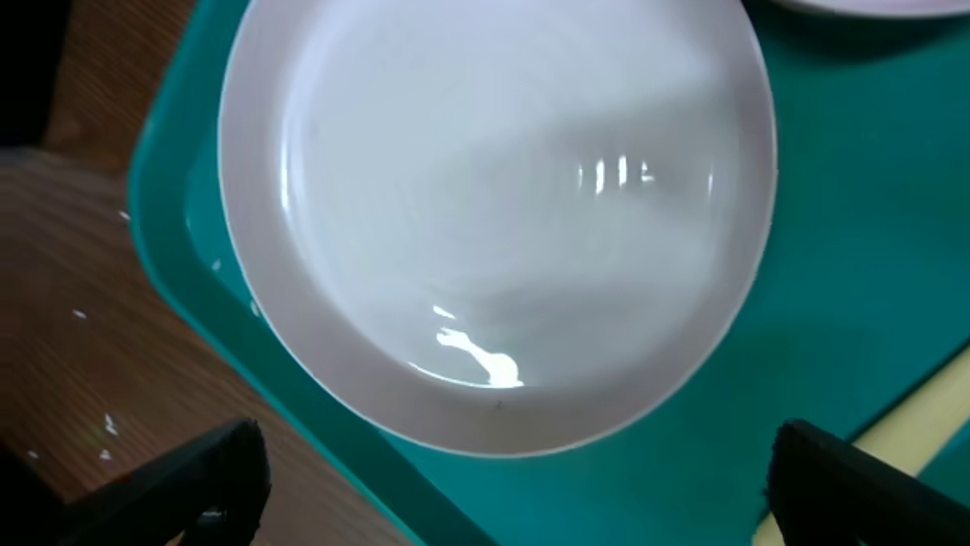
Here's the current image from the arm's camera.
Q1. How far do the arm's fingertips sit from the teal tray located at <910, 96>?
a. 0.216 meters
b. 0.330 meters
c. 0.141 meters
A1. c.

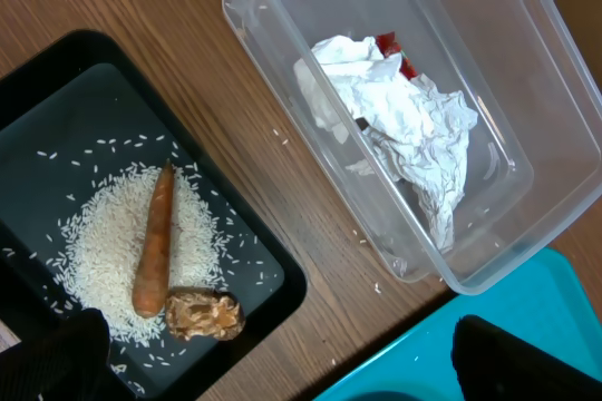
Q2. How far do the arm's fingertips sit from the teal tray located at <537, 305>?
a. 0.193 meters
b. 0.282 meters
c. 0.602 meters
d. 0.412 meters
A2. d.

